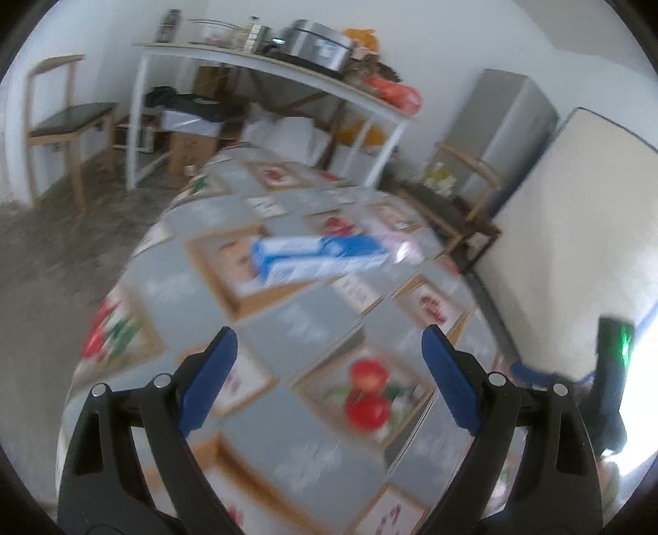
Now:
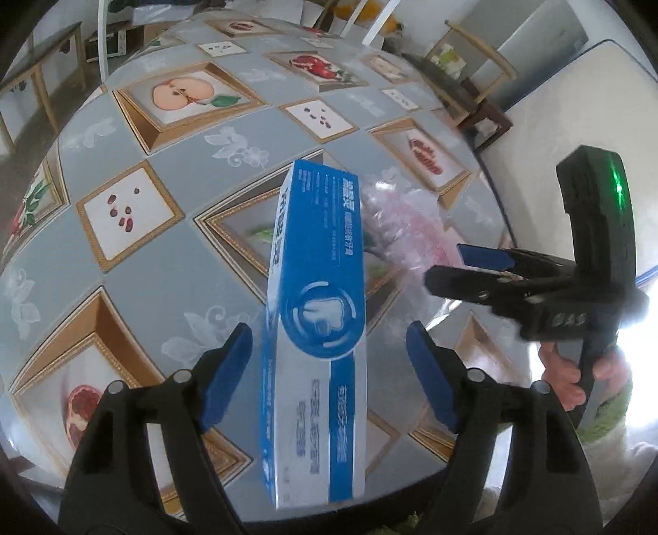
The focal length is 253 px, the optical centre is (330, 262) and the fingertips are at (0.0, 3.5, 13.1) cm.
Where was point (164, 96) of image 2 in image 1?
[233, 264]
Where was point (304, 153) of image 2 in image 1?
[352, 327]
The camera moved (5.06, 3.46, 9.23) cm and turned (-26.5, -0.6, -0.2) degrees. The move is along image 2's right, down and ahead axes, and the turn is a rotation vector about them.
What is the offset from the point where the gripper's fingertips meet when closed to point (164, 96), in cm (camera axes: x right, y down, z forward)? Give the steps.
In image 1: (233, 264)
Lens distortion: too large to triangulate
Depth ≈ 17.0 cm
Right of the camera ≈ -16.5 cm
Down from the camera ≈ -16.4 cm
Offset = (right, down, depth) − fingertips = (-16.5, -16.4, 17.0) − (0.0, 3.5, 13.1) = (-16.5, -19.9, 3.9) cm
Between the fingers? no
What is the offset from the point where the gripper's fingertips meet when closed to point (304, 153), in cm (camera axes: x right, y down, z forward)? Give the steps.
In image 1: (352, 327)
Lens distortion: too large to triangulate
Depth ≈ 20.8 cm
Right of the camera ≈ -2.3 cm
Down from the camera ≈ -9.6 cm
Offset = (right, down, depth) − fingertips = (-2.3, -9.6, 20.8) − (0.0, 3.5, 13.1) = (-2.3, -13.1, 7.7) cm
Between the fingers? no
